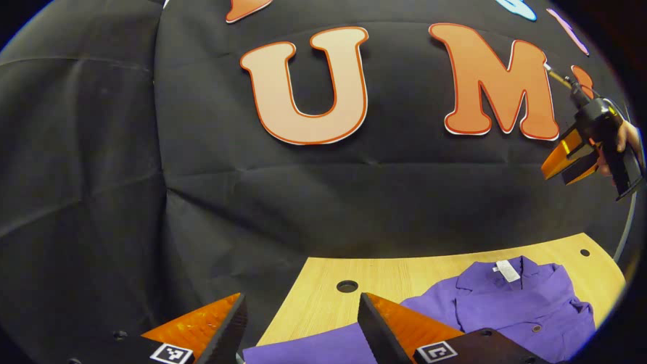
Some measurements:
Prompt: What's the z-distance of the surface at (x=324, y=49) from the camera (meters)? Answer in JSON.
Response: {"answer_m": 0.471}

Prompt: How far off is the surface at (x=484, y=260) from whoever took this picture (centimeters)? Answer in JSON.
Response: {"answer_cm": 53.8}

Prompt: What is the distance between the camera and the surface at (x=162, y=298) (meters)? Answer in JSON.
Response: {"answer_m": 0.510}

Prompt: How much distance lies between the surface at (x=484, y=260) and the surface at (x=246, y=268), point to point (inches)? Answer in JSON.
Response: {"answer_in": 30.6}

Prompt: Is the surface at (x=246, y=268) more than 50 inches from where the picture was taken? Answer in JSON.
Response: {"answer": false}

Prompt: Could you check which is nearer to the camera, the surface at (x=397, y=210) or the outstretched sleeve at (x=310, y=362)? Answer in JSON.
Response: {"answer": "outstretched sleeve at (x=310, y=362)"}

